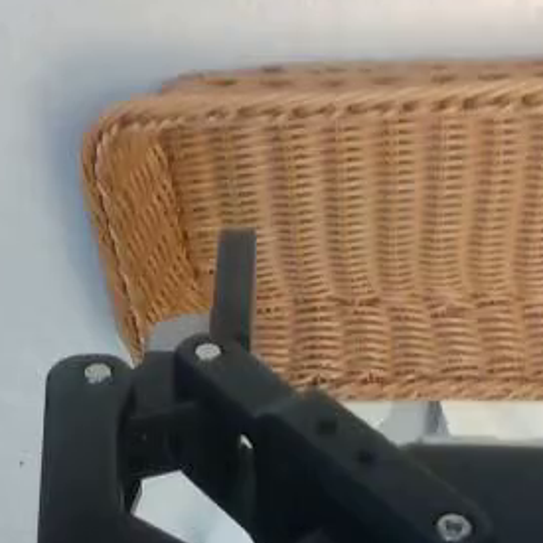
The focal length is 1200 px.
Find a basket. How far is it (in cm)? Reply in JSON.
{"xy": [129, 198], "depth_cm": 57.0}
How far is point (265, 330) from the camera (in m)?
0.656
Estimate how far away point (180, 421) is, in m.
0.174
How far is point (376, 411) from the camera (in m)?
0.716
